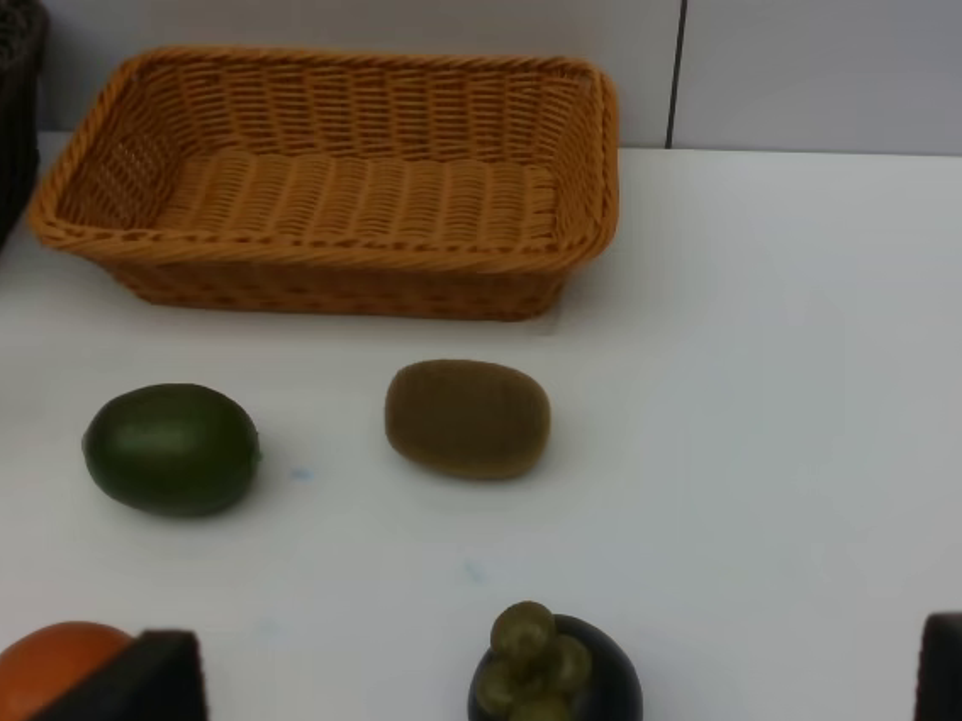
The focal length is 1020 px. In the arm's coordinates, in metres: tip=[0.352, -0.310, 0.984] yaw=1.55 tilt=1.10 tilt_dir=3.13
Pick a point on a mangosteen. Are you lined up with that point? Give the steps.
Mangosteen: at (557, 699)
Spot straight below the gripper: below the image
Gap right in the image: about 0.000 m
Gap up in the image: about 0.099 m
Image right, in the arm's axes = (cos(yaw), sin(yaw)) = (cos(1.55), sin(1.55)) = (0.021, 1.000)
Image up, in the arm's axes = (-sin(yaw), cos(yaw)) = (-1.000, 0.021)
Move = gap right * image right + gap up * image up = 0.000 * (0.021, 1.000) + 0.099 * (-1.000, 0.021) = (-0.099, 0.002) m
Target = tip + move = (0.352, -0.310) + (-0.099, 0.002) = (0.253, -0.308) m
Distance to move = sqrt((-0.099)^2 + 0.002^2) = 0.099 m
Lined up (within 0.02 m)? 0.099 >= 0.02, so no
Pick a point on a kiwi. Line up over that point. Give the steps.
Kiwi: at (467, 419)
Spot straight below the gripper: below the image
Gap right in the image: about -0.036 m
Gap up in the image: about 0.241 m
Image right, in the arm's axes = (cos(yaw), sin(yaw)) = (cos(1.55), sin(1.55)) = (0.021, 1.000)
Image up, in the arm's axes = (-sin(yaw), cos(yaw)) = (-1.000, 0.021)
Move = gap right * image right + gap up * image up = -0.036 * (0.021, 1.000) + 0.241 * (-1.000, 0.021) = (-0.242, -0.031) m
Target = tip + move = (0.352, -0.310) + (-0.242, -0.031) = (0.110, -0.341) m
Distance to move = sqrt((-0.242)^2 + (-0.031)^2) = 0.244 m
Lined up already (within 0.02 m)? 0.244 >= 0.02, so no
